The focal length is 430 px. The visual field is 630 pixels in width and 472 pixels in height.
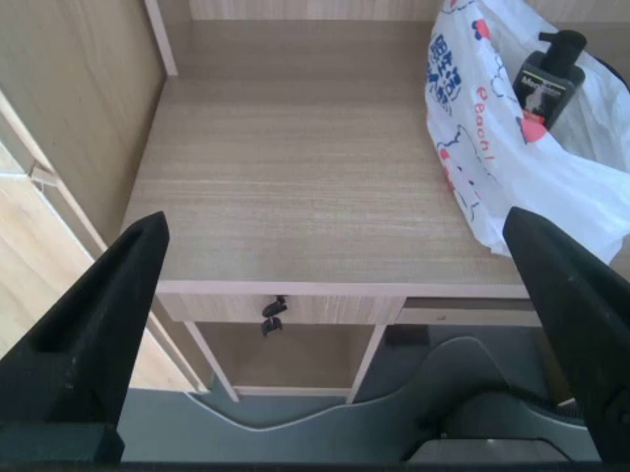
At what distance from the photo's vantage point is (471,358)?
110.2 cm

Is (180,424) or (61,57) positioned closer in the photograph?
(61,57)

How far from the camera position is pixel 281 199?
483 millimetres

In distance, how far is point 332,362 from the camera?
0.976 metres

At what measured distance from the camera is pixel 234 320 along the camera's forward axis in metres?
0.534

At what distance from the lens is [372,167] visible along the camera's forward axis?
518 mm

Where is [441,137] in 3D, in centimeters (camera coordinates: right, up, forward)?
(14.3, 11.2, 50.5)

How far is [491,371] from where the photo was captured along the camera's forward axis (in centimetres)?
108.5

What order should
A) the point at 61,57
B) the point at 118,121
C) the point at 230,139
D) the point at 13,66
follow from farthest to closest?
the point at 230,139, the point at 118,121, the point at 61,57, the point at 13,66

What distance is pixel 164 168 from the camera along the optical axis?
50.2 centimetres

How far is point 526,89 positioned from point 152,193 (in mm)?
432

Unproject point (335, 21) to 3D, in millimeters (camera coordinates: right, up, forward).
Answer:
(30, 334, 683)

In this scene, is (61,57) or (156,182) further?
(156,182)

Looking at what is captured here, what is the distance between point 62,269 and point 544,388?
3.528 feet

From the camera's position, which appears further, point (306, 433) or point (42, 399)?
point (306, 433)

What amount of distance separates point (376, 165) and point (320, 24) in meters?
0.300

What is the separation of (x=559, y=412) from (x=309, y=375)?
0.600 metres

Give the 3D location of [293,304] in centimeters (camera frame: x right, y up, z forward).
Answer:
(-2.6, -8.0, 49.7)

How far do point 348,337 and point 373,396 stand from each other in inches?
6.46

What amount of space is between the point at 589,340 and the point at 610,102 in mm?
513

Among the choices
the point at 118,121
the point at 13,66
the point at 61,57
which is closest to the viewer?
the point at 13,66

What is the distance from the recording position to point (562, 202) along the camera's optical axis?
1.269 ft

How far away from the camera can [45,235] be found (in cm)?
43.2
